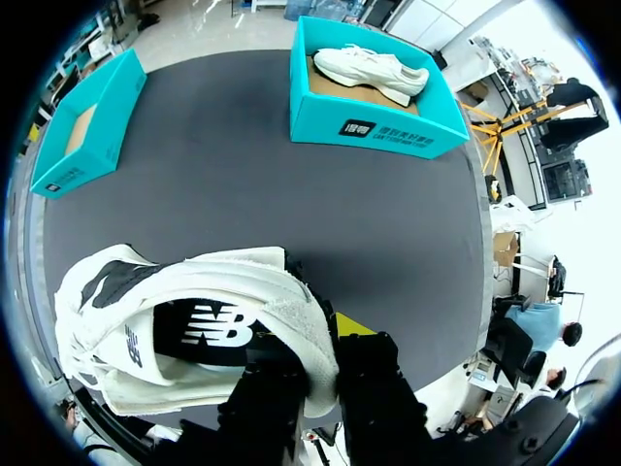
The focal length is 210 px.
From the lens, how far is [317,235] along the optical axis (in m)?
0.37

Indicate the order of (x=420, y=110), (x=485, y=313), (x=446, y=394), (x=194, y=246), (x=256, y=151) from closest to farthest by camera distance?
(x=194, y=246)
(x=256, y=151)
(x=420, y=110)
(x=485, y=313)
(x=446, y=394)

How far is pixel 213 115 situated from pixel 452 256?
2.174ft

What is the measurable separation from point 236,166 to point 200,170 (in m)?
0.07

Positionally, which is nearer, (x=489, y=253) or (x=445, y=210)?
(x=445, y=210)

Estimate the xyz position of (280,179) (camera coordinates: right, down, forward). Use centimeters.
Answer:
(-7.8, -10.9, 35.4)

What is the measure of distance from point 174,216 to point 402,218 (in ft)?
1.51

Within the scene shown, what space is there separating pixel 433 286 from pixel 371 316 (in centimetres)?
18.4

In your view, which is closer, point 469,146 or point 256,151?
point 256,151

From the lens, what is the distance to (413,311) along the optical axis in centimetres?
42.3

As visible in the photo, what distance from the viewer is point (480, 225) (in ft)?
1.69

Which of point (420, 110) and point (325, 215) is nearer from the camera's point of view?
point (325, 215)

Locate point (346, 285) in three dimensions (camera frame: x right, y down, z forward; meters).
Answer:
(0.044, 0.089, 0.380)

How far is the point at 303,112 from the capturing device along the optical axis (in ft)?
0.88

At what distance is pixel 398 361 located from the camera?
0.41 m

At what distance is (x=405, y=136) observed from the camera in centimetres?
34.8

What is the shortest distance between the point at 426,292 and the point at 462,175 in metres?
0.38

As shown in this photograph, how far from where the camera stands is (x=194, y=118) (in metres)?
0.31

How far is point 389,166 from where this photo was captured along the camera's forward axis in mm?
419

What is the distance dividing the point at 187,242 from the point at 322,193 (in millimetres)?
265

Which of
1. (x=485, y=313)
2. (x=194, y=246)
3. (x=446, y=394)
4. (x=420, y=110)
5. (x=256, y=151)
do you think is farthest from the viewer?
(x=446, y=394)

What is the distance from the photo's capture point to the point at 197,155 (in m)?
0.31

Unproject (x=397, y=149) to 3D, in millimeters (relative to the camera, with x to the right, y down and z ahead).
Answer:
(168, -204, 413)
